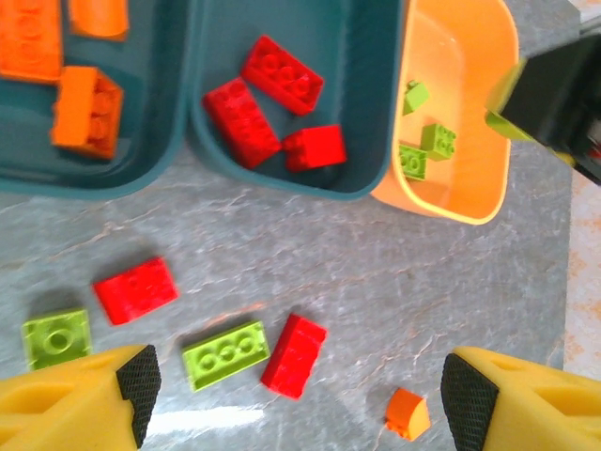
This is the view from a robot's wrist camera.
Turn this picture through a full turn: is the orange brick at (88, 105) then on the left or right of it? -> left
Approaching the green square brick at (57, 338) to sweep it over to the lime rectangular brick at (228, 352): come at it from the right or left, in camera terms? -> left
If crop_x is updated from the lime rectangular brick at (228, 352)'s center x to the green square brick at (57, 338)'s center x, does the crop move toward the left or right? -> left
